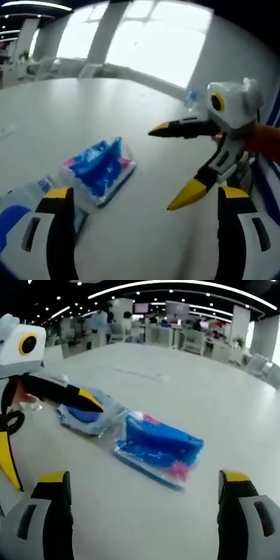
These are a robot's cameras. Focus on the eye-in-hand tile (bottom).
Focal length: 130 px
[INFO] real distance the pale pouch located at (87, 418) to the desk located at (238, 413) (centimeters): 39.8
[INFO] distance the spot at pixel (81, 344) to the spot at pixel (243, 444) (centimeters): 515.1
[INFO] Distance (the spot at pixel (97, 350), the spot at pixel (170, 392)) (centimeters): 81.2
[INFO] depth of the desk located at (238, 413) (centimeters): 29.7
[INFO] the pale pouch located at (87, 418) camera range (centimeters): 26.2
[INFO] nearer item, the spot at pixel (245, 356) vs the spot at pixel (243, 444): spot at pixel (243, 444)
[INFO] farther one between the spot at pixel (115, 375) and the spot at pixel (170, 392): spot at pixel (115, 375)
